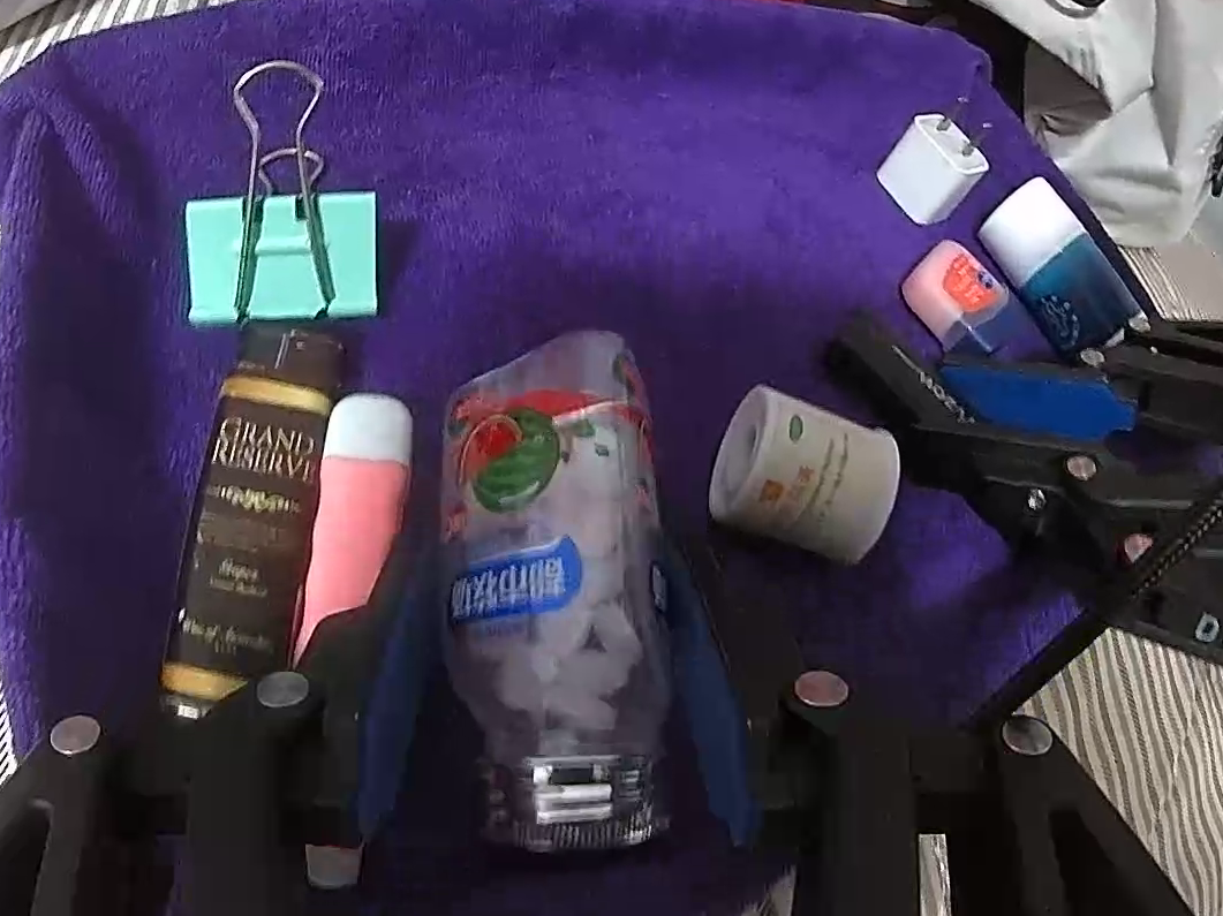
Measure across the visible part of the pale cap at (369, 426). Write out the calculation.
Physical span: about 1.6 cm
Opposite edges: (328, 422), (412, 431)
Span in the image = sqrt((412 - 328)^2 + (431 - 422)^2) = 84 px
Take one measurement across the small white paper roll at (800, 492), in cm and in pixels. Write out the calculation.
Physical span: about 2.7 cm
Opposite edges: (782, 542), (830, 411)
Span in the image = sqrt((830 - 782)^2 + (542 - 411)^2) = 140 px
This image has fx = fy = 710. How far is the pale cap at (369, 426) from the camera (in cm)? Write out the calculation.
Depth = focal length * physical span / span in the image = 710 * 1.6 / 84 = 13.5 cm
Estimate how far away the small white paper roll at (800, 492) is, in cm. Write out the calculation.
Depth = focal length * physical span / span in the image = 710 * 2.7 / 140 = 13.7 cm
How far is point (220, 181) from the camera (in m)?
0.15
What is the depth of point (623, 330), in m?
0.16
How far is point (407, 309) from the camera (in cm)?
15.3
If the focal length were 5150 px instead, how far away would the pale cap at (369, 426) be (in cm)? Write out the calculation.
Depth = focal length * physical span / span in the image = 5150 * 1.6 / 84 = 98.1 cm
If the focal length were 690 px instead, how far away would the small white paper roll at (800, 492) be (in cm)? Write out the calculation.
Depth = focal length * physical span / span in the image = 690 * 2.7 / 140 = 13.3 cm
